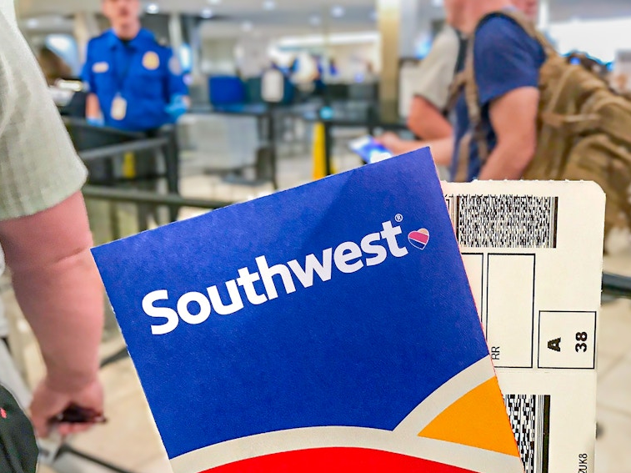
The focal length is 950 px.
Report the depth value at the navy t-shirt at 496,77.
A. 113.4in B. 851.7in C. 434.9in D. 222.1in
A

